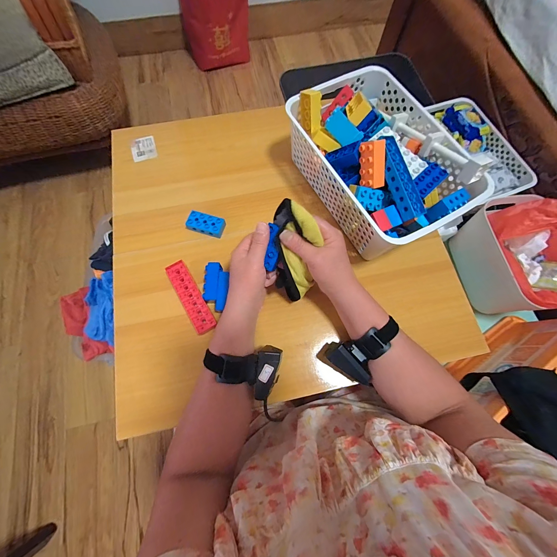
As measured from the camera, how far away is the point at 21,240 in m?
0.987

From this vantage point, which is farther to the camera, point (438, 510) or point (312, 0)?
point (312, 0)

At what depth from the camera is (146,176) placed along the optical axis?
1.694 ft

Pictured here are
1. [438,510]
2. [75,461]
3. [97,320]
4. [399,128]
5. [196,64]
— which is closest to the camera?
[438,510]

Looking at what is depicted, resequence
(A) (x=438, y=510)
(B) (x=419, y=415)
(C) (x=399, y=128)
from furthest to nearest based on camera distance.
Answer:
(C) (x=399, y=128)
(B) (x=419, y=415)
(A) (x=438, y=510)

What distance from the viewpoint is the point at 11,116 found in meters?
0.802

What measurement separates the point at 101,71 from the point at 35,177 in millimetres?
533

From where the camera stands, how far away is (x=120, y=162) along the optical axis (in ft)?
1.692

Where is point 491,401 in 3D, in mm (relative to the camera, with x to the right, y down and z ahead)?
(369, 213, 441)

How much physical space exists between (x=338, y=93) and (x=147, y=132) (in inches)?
15.68

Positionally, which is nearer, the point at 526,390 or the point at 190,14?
the point at 526,390

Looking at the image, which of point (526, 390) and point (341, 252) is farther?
point (526, 390)

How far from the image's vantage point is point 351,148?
0.395 m

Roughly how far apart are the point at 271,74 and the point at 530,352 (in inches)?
62.94

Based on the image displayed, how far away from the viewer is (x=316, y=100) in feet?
1.350

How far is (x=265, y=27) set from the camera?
55.77 inches

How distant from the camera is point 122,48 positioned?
128.8 cm

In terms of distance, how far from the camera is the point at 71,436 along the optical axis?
2.616 ft

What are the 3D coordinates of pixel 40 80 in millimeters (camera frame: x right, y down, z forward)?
(-710, -591, 759)

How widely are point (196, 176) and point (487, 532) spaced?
0.622 metres

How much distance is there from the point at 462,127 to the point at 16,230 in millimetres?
1558

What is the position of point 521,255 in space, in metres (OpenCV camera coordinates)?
(0.577, -0.055, 0.605)

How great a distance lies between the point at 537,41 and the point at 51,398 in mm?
1674
